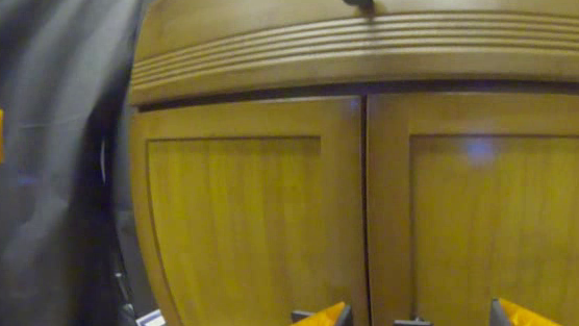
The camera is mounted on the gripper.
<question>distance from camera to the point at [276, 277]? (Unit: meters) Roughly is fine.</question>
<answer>0.26 meters</answer>
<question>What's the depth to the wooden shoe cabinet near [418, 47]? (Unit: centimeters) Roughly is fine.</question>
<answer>20 centimeters</answer>
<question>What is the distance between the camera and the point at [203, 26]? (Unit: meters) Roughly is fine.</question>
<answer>0.28 meters</answer>
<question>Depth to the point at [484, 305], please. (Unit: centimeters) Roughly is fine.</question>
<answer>19 centimeters</answer>
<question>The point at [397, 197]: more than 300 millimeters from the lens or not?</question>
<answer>No</answer>
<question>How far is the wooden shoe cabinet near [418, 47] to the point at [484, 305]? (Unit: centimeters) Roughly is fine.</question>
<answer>21 centimeters</answer>
